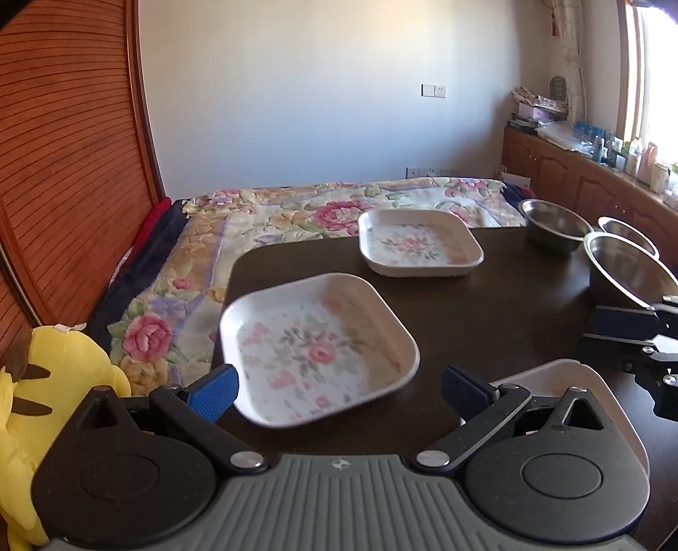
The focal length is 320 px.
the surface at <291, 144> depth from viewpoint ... 1.8 meters
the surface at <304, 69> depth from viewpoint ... 1.5 meters
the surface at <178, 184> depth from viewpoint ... 1.8 meters
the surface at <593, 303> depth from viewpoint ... 0.3 meters
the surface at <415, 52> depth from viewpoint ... 1.5 meters
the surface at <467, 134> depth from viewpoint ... 1.8 meters
